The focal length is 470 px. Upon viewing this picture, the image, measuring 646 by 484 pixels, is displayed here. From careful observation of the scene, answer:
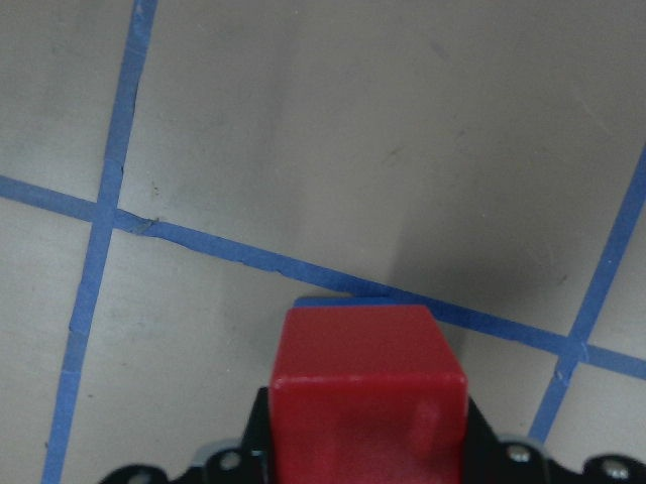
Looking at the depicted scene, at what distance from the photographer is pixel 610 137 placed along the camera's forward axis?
0.212 metres

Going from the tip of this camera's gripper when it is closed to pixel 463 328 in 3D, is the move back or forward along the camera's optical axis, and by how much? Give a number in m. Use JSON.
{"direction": "forward", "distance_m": 0.070}

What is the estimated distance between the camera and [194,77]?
0.211 metres

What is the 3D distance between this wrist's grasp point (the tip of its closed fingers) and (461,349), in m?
0.091

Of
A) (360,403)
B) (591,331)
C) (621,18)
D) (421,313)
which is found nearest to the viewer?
(360,403)

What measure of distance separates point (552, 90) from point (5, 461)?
0.333 m

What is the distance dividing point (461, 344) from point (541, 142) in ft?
0.335

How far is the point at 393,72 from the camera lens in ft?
0.686

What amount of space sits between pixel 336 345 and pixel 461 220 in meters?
0.106

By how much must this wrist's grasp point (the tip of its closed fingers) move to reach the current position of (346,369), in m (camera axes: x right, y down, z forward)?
(-0.006, -0.022, -0.030)

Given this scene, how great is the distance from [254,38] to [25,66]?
0.106m

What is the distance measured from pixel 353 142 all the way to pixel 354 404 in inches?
4.97

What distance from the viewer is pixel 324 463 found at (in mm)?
130

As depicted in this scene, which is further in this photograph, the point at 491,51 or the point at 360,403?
the point at 491,51

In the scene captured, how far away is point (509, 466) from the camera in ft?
0.345

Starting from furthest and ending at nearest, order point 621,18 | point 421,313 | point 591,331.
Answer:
point 591,331 → point 621,18 → point 421,313

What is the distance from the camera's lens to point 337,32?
0.207m

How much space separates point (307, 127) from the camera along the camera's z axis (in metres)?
0.214

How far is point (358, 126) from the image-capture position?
21.4 cm

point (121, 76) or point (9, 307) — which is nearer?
point (121, 76)

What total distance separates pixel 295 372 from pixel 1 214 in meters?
0.183

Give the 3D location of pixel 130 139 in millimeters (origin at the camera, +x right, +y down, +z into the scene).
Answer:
(-90, -47, 217)

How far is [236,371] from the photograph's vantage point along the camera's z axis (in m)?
0.237

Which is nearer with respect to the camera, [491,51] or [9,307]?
[491,51]

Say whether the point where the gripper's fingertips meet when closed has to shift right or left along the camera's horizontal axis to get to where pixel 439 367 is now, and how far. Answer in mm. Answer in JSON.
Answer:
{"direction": "right", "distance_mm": 20}

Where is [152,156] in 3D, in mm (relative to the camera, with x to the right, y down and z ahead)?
(-80, -40, 218)

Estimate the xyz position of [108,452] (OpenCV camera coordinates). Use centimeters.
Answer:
(-11.4, 11.1, 24.7)
